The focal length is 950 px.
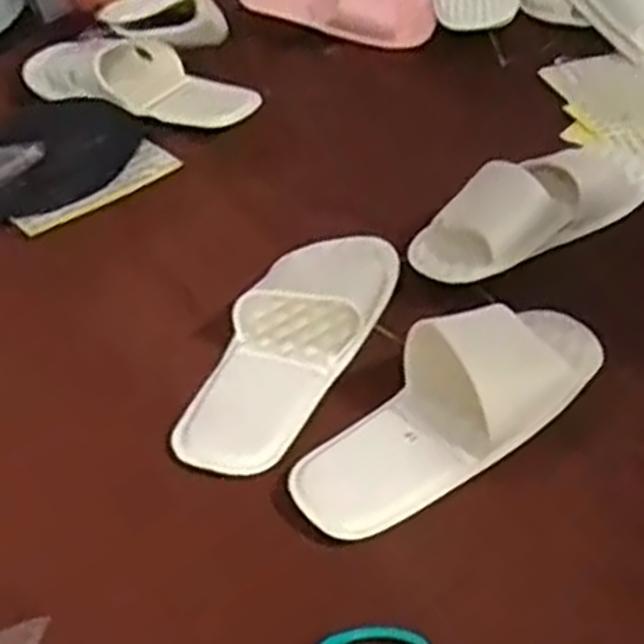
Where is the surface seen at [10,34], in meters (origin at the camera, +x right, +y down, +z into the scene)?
(-0.372, -0.345, 1.264)

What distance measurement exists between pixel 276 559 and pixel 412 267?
1.006 feet

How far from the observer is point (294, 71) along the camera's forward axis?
112.5 centimetres

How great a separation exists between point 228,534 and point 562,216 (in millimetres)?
394

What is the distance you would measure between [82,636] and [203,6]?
720mm

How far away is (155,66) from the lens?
112.4cm

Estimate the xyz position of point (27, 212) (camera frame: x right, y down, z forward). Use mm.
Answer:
(-277, -102, 972)

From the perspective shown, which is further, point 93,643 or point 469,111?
point 469,111

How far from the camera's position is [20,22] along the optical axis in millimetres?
1276

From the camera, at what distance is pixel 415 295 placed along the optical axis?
0.812m

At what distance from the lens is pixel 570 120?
3.292 ft

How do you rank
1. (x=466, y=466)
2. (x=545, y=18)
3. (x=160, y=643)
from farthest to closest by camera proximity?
1. (x=545, y=18)
2. (x=466, y=466)
3. (x=160, y=643)

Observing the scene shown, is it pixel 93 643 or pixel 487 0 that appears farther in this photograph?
pixel 487 0

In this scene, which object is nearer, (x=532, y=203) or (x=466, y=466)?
(x=466, y=466)

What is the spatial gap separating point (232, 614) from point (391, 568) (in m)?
0.106

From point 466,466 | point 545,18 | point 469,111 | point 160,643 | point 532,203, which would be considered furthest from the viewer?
point 545,18

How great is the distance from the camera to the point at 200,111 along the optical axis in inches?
41.87

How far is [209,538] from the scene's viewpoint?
2.157 feet

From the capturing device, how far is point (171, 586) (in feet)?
2.074

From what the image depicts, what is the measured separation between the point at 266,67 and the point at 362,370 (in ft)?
1.655

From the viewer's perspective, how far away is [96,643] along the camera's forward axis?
60.2 centimetres

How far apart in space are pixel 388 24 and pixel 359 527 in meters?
0.710

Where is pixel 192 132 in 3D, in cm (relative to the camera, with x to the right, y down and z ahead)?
(-13.2, -19.6, 105.7)
